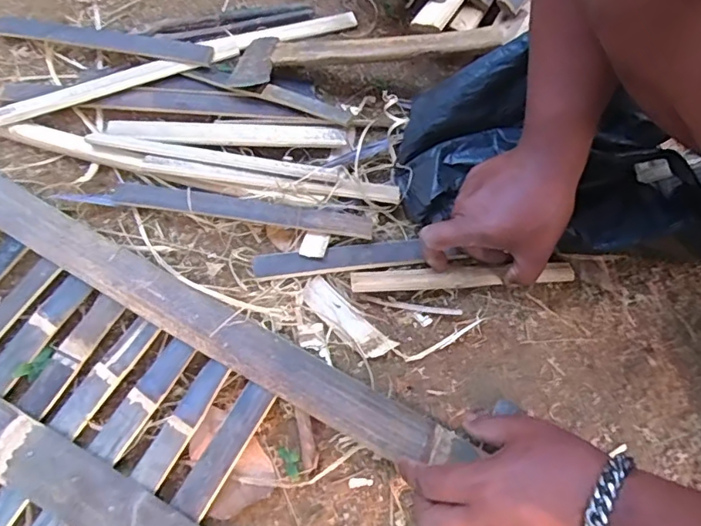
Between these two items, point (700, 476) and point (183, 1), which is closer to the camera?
point (700, 476)

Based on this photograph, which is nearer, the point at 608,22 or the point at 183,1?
the point at 608,22

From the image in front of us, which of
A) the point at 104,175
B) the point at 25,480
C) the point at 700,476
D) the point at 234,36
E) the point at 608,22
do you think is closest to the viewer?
the point at 608,22

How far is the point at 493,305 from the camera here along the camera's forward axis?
1.597 ft

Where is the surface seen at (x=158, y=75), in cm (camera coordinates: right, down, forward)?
(-19.9, -19.4, 53.7)

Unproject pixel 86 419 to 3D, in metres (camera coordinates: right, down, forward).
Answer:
(-0.208, 0.123, 0.407)

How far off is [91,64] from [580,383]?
59.6 centimetres

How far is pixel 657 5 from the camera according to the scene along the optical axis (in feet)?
0.742

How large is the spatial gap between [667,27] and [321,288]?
0.329m

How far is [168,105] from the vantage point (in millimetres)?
535

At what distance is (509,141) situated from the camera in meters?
0.481

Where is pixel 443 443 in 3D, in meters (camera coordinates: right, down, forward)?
(0.073, 0.142, 0.407)

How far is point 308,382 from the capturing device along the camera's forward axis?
42.0cm

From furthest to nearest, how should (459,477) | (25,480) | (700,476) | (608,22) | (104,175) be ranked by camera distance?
(104,175) → (700,476) → (25,480) → (459,477) → (608,22)

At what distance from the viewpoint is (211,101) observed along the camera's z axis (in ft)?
1.771

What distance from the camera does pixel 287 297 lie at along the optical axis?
464 millimetres

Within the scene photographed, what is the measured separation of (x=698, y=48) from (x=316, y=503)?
391 mm

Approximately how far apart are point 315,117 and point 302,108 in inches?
0.62

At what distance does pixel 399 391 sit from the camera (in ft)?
1.482

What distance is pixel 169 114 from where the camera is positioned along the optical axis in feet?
1.759

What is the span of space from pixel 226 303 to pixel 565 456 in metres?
0.285

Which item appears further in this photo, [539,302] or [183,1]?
[183,1]

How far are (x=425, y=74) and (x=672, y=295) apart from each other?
0.341 m
